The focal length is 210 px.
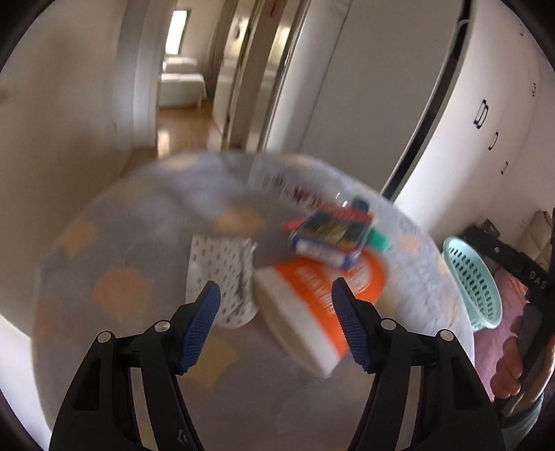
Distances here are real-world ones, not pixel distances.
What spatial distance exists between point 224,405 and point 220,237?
0.529 feet

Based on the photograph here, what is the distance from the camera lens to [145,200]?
0.222 m

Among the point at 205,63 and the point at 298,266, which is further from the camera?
the point at 205,63

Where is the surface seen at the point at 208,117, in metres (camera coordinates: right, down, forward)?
(-0.980, -1.592, 2.631)

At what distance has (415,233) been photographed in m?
0.330

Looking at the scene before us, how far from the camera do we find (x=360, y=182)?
0.677 m

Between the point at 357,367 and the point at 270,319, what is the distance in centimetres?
9.4

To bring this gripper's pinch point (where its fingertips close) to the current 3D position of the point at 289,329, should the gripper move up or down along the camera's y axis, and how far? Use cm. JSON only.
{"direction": "down", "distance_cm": 3.7}

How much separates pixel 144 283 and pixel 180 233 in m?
0.068

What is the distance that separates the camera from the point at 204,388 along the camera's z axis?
0.115 m

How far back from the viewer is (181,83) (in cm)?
246.0

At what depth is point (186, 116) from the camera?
8.286 feet

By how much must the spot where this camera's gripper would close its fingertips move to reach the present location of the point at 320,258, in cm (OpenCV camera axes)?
(3.5, -1.0, 4.1)

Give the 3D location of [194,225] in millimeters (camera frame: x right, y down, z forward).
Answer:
(-91, -4, 220)

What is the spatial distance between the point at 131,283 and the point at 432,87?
71.5 centimetres

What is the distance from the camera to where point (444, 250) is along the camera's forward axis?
37.1cm

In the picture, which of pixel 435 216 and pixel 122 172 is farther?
pixel 122 172

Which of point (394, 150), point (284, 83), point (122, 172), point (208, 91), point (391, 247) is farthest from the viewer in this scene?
point (208, 91)

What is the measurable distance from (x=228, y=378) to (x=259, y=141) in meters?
0.993

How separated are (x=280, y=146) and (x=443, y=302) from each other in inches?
36.74

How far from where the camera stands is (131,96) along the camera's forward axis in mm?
1307

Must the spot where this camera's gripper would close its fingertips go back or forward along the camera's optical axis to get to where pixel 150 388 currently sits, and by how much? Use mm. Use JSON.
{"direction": "back", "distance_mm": 89}

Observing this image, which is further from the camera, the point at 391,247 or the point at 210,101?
the point at 210,101

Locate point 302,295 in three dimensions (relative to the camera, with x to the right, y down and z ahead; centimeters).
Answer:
(1.8, 4.8, 14.7)

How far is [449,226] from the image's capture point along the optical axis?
1.137m

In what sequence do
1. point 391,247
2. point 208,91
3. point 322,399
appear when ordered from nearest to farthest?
point 322,399 < point 391,247 < point 208,91

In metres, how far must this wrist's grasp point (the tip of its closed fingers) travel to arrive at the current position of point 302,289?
0.028
